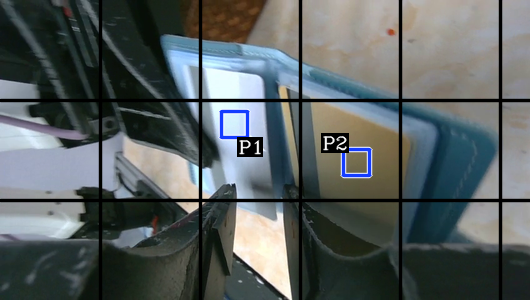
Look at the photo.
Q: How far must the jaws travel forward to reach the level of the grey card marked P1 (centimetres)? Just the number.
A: 1.7
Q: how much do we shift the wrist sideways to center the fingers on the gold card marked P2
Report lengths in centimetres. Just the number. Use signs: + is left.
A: -3.8
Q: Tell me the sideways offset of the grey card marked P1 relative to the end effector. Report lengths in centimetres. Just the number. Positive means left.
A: 1.1
